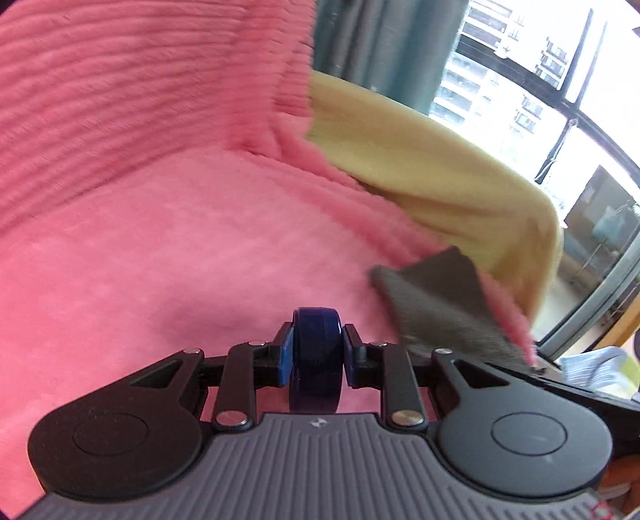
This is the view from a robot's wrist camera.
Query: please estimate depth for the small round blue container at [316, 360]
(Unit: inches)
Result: 4.7 inches from the camera.
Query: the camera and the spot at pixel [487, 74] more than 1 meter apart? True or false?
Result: True.
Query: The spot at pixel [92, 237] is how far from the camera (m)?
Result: 0.201 meters from the camera.
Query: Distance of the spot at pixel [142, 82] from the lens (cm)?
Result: Its depth is about 21.8 centimeters.
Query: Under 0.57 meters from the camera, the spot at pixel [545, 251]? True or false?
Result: True.
